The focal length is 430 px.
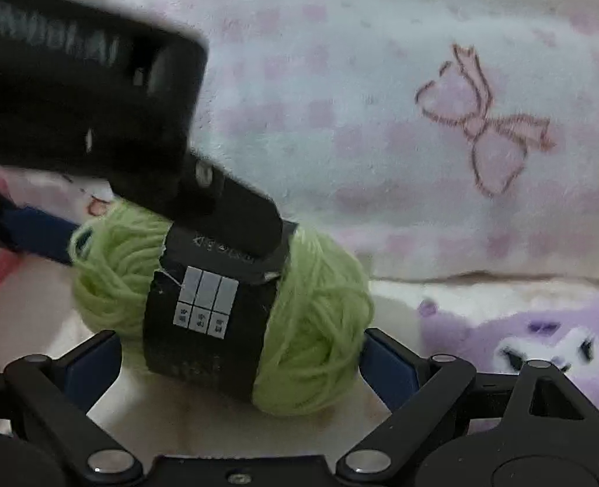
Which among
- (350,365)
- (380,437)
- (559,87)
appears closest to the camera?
(380,437)

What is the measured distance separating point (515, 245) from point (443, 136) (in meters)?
0.07

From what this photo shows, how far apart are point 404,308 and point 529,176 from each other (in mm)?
93

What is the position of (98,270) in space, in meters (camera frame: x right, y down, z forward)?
(-0.075, 0.010, 0.150)

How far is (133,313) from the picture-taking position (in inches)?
5.83

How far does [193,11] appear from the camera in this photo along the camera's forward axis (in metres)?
0.23

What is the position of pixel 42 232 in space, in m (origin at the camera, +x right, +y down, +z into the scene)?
(-0.104, -0.004, 0.155)

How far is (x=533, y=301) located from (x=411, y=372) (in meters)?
0.14

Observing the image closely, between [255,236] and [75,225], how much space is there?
0.10 meters

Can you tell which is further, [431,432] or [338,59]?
[338,59]

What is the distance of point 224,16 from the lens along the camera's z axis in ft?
0.75

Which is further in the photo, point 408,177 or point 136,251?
point 408,177

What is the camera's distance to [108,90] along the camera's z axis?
58 mm

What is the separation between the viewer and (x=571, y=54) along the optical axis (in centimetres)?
18.5

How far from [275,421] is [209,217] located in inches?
3.93

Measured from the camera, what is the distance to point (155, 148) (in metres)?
0.07

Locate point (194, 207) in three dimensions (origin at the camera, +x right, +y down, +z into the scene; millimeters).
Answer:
(-25, -9, 102)

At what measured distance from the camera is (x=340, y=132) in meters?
0.21

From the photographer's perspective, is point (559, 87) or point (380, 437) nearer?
point (380, 437)

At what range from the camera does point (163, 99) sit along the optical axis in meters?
0.06

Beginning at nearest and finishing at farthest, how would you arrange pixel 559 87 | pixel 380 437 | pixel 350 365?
pixel 380 437, pixel 350 365, pixel 559 87

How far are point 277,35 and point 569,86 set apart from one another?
0.16 meters

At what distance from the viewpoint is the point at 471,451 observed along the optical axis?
6.0 centimetres
